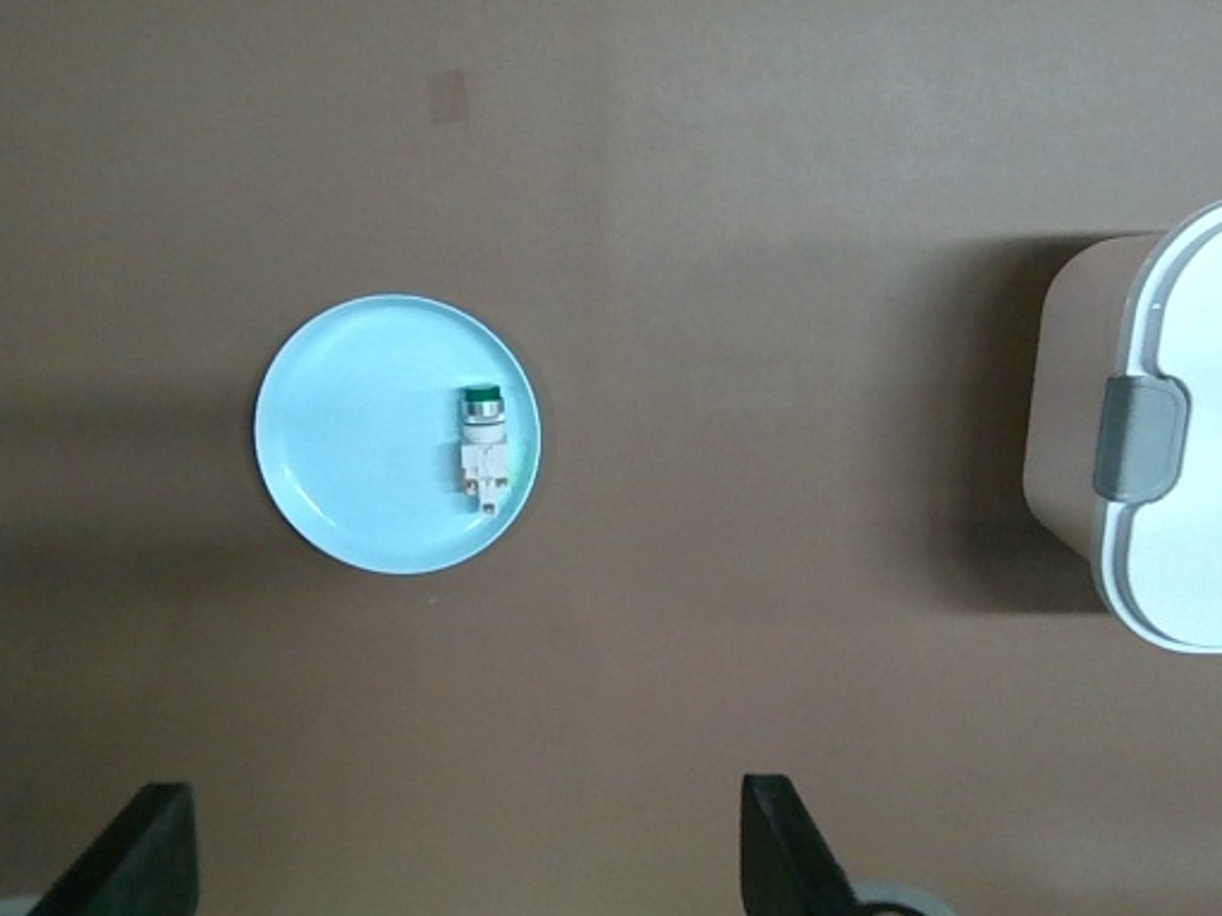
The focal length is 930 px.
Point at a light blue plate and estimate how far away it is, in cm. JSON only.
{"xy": [357, 426], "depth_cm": 61.0}
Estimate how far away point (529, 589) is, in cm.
64.0
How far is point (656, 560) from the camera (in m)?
0.635
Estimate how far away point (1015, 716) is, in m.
0.661
